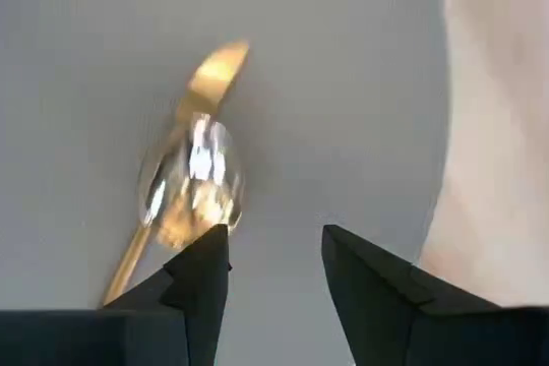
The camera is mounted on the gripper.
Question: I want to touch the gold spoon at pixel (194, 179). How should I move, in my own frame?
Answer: 33 millimeters to the left, 9 millimeters up, 35 millimeters forward

